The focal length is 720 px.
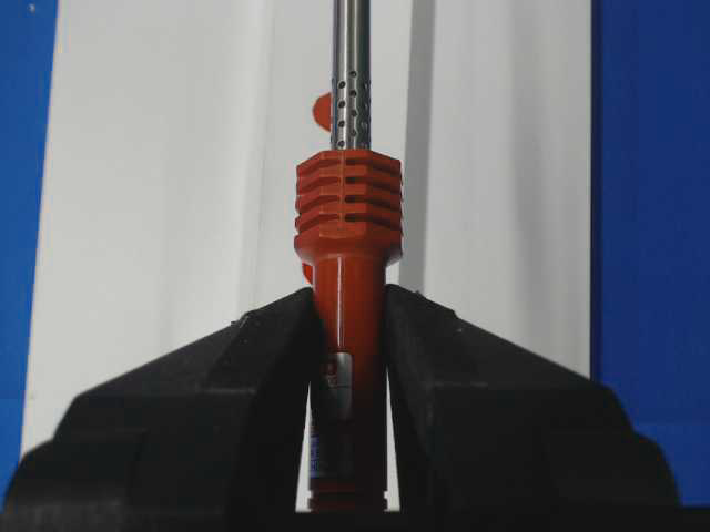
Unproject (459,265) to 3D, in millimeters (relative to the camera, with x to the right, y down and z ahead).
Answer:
(45, -4, 293)

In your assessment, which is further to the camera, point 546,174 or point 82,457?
point 546,174

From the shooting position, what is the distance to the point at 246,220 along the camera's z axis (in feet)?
0.95

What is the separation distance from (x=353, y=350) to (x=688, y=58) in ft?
0.80

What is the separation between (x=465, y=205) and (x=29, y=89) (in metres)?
0.19

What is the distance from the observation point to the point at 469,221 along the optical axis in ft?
0.97

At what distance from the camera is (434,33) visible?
1.004 ft

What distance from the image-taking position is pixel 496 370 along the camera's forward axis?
8.8 centimetres

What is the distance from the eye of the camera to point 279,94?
292 mm

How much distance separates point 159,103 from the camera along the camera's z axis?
11.62 inches

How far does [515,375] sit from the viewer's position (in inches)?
3.40

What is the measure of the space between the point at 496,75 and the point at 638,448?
0.26 metres

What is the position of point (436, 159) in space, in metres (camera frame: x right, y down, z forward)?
(0.036, -0.048, 0.298)

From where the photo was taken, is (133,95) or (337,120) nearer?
(337,120)

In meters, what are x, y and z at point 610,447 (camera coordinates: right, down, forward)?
(0.026, 0.017, 0.072)

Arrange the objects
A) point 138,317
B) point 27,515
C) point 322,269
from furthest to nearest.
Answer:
point 138,317
point 322,269
point 27,515

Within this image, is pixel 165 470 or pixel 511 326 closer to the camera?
pixel 165 470

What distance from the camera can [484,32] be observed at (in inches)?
12.11

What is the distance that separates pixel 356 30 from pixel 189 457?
116 mm

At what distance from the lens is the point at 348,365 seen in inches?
5.60

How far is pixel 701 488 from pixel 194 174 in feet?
0.79

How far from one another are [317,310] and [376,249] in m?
0.02

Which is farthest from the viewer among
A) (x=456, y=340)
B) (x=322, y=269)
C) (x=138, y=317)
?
(x=138, y=317)
